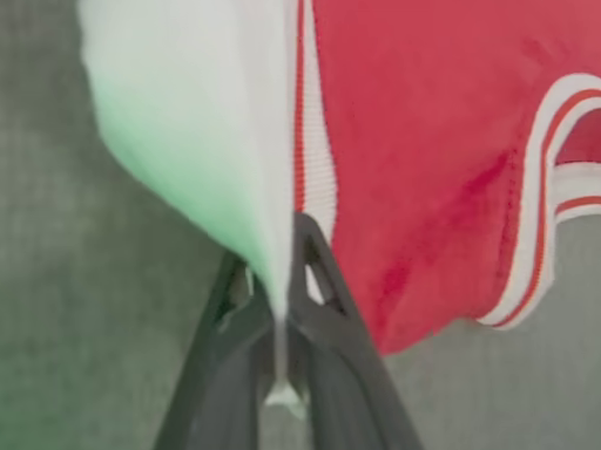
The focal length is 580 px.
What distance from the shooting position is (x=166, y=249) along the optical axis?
12.8cm

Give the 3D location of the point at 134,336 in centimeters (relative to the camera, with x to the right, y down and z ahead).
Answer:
(-3.4, 2.3, 12.3)

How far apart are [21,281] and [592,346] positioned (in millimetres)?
255

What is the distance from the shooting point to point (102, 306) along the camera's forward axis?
118 mm

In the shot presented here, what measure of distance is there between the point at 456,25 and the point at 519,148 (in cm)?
4.9

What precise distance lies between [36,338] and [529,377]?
0.192 meters

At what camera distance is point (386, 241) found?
0.158m

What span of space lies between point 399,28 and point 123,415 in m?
0.131

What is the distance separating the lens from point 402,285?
160mm

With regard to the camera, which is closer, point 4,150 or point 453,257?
point 4,150

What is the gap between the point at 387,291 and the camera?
0.155 metres

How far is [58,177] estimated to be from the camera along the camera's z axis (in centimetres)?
11.3

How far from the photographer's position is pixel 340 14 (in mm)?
157

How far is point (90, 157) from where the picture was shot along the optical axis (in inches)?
4.61

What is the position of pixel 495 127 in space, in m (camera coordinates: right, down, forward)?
(0.067, -0.034, 0.201)

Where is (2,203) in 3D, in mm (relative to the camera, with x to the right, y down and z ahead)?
(-56, -4, 106)

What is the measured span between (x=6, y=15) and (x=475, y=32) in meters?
0.158

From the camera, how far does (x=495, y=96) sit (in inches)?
8.04

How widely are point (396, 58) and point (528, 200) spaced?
0.067 meters
